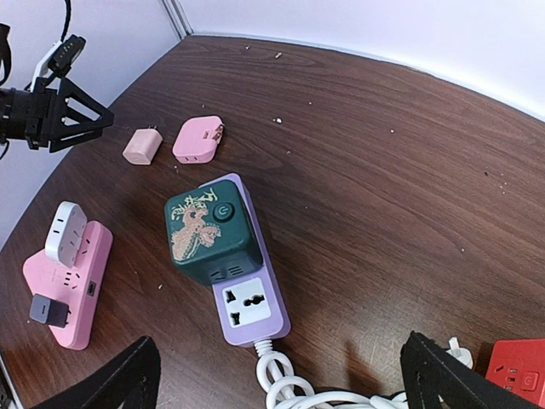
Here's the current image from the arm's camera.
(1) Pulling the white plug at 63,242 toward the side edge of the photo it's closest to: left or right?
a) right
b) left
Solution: b
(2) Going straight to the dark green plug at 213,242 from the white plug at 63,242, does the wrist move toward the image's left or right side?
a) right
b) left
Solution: a
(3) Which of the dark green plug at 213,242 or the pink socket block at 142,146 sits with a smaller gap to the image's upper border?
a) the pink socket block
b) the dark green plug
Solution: a
